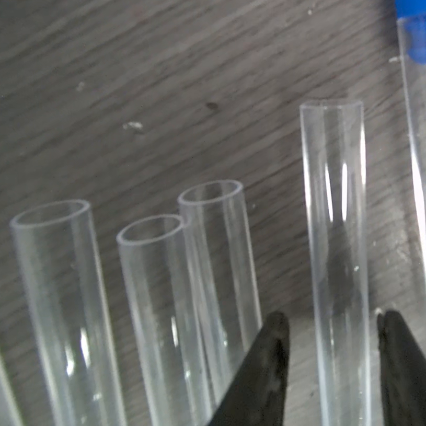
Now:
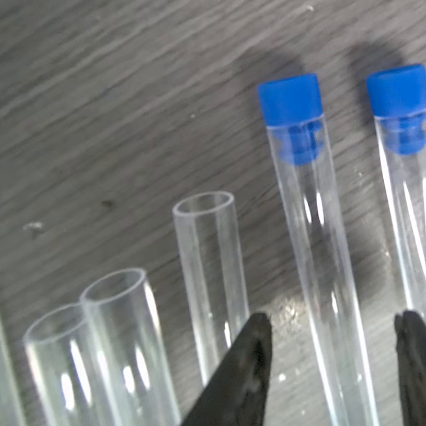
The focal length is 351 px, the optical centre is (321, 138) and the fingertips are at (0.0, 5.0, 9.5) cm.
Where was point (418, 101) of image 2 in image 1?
out of view
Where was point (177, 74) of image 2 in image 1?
out of view
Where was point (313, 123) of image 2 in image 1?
out of view
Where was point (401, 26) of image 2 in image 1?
out of view
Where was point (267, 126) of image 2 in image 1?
[398, 19]
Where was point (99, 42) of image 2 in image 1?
out of view
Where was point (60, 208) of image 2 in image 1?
[162, 108]
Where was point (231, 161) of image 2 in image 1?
[346, 66]
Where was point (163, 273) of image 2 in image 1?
[265, 186]
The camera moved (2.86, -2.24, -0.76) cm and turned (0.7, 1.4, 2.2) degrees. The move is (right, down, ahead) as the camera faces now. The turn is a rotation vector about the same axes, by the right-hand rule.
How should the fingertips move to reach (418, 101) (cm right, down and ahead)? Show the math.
In image 1: out of view, so can't triangulate
Estimated depth ~ 8.5 cm
Right of the camera = (x - centre x) * depth / focal length = (418 - 321) * 8.5 / 351 = 2.3 cm
Down from the camera = (y - centre y) * depth / focal length = (101 - 138) * 8.5 / 351 = -0.9 cm
From the fingertips = (right, down, depth) - fingertips = (2.3, -0.9, 8.5) - (0.0, 5.0, 9.5) = (2.3, -5.9, -1.0) cm
Is that point where the fingertips would close? no
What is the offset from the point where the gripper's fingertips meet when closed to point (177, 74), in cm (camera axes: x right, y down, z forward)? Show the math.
In image 1: out of view, so can't triangulate
Estimated depth ~ 9.2 cm
Right of the camera = (x - centre x) * depth / focal length = (177 - 321) * 9.2 / 351 = -3.8 cm
Down from the camera = (y - centre y) * depth / focal length = (74 - 138) * 9.2 / 351 = -1.7 cm
From the fingertips = (right, down, depth) - fingertips = (-3.8, -1.7, 9.2) - (0.0, 5.0, 9.5) = (-3.8, -6.7, -0.3) cm
Is that point where the fingertips would close? no
